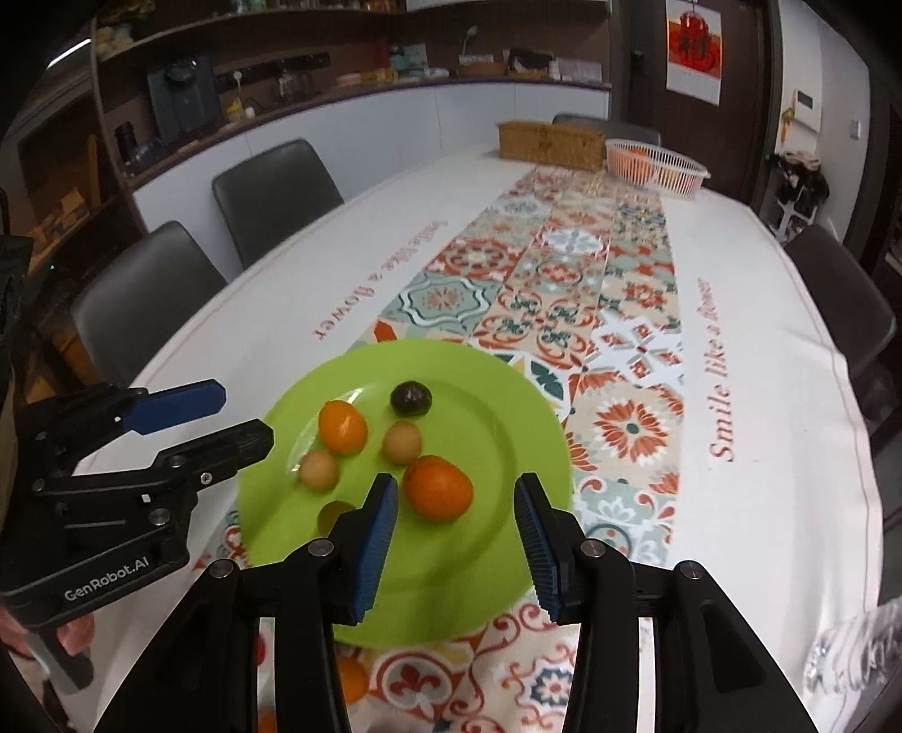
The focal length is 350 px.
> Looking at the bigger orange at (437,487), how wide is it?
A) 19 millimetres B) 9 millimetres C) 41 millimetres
C)
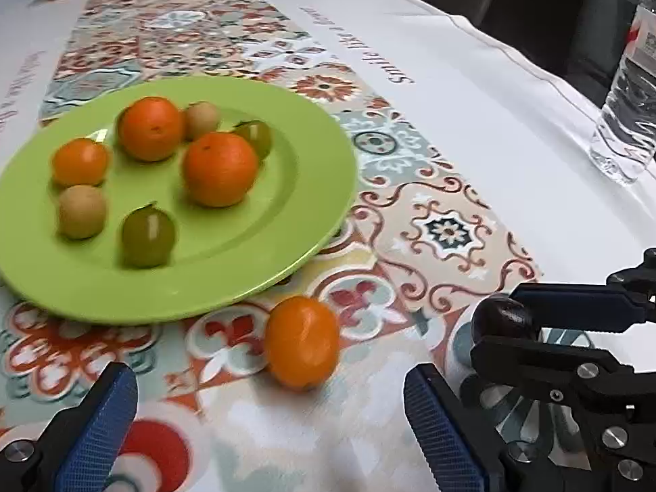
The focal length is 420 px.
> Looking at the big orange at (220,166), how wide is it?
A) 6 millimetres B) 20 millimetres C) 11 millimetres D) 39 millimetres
D)
